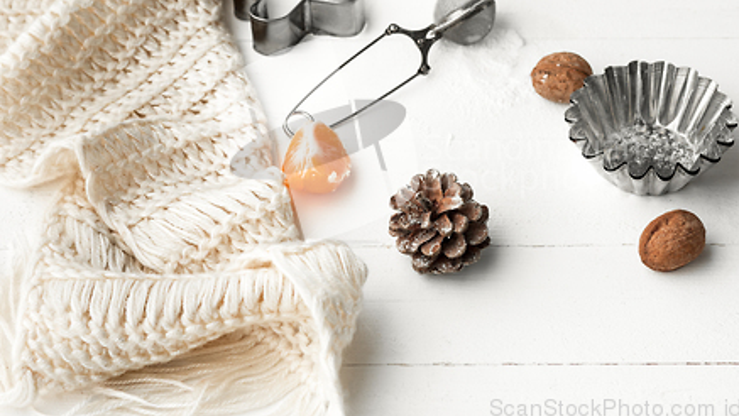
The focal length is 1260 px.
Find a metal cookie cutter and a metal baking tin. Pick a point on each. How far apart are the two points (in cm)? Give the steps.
Metal cookie cutter: pixel (308, 7), depth ≈ 66.9 cm
Metal baking tin: pixel (651, 125), depth ≈ 64.5 cm
Offset across the image ≈ 18.9 cm
Depth offset = 66.9 − 64.5 = 2.4 cm
Total distance = √(offset across the image² + depth offset²) = √(18.9² + 2.4²) = 19.1 cm
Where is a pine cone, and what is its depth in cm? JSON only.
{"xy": [438, 224], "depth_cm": 58.2}
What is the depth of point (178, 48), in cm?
65.9
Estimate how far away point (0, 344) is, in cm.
56.3
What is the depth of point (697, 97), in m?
0.635
